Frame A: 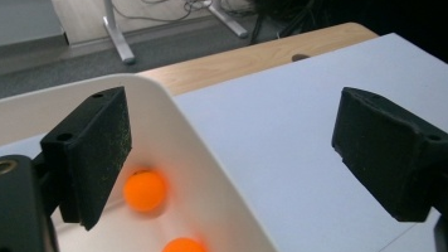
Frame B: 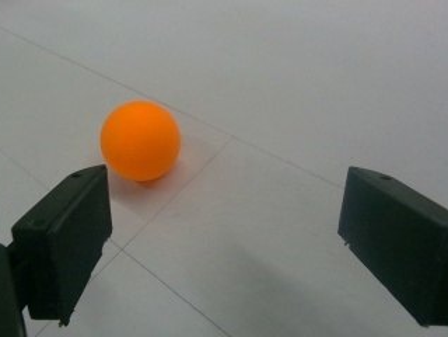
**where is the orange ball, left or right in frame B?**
Left

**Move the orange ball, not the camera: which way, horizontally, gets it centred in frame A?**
Right

